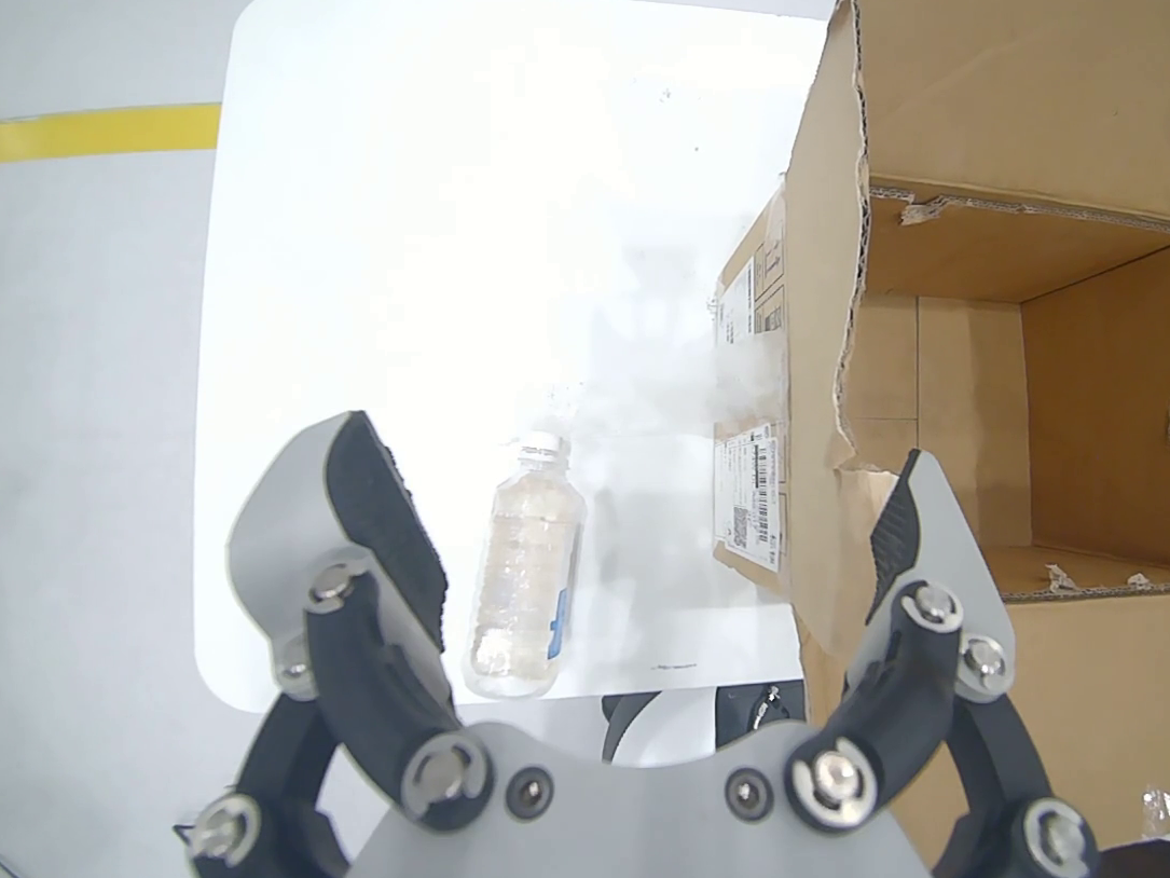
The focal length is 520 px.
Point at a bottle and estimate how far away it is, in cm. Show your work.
Position in the image: (522, 573)
Opposite edges: (508, 697), (548, 432)
Span in pixels = sqrt((548 - 508)**2 + (697 - 432)**2) = 268 px
Real span ~ 18.4 cm
Depth = focal length * real span / span in pixels = 520 * 18.4 / 268 = 35.7 cm
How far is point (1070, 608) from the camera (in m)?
0.279
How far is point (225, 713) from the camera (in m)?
0.886
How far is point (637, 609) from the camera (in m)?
0.413
